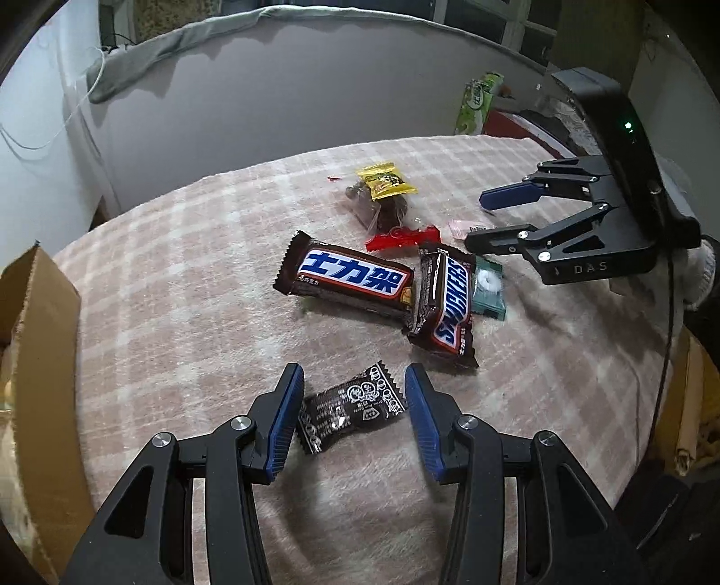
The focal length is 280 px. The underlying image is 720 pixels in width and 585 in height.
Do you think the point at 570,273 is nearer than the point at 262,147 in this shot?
Yes

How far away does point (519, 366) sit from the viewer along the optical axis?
0.452 ft

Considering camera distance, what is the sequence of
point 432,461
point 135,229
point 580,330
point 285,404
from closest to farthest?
point 432,461
point 285,404
point 580,330
point 135,229

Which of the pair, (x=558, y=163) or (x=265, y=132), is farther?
(x=265, y=132)

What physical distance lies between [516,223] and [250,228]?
22.7 centimetres

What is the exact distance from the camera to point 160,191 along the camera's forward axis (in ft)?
1.739

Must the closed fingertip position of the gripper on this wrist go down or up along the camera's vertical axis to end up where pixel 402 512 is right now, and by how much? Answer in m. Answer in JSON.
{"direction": "down", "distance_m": 0.060}

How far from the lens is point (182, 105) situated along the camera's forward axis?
0.402 meters

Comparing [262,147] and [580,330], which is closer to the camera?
[580,330]

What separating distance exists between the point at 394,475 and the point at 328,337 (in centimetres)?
7.7

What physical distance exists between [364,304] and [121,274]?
0.186m

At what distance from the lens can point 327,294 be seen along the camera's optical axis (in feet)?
0.458

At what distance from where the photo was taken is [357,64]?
1.637 feet

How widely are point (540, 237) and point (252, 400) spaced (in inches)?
7.08

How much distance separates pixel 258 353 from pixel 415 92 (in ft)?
2.711

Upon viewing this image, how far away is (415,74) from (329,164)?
632 mm

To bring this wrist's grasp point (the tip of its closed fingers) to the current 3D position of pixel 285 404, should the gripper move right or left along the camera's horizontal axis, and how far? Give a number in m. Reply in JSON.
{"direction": "left", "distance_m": 0.024}

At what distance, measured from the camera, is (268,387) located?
12.6 cm

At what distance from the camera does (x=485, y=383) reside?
0.132 m

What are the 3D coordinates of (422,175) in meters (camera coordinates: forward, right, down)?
(0.240, 0.065, -0.117)

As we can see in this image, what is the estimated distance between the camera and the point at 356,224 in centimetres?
19.3

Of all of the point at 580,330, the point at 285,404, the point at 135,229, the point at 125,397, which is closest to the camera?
the point at 285,404

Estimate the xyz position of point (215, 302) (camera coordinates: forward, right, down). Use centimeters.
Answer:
(15.0, -8.2, 0.2)

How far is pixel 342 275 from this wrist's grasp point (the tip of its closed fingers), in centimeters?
4.8

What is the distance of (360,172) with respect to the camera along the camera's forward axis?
180 mm

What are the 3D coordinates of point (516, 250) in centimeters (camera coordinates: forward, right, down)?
(15.2, 10.2, -3.0)

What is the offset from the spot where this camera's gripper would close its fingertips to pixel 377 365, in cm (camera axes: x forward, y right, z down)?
(0.0, 1.1, -0.3)
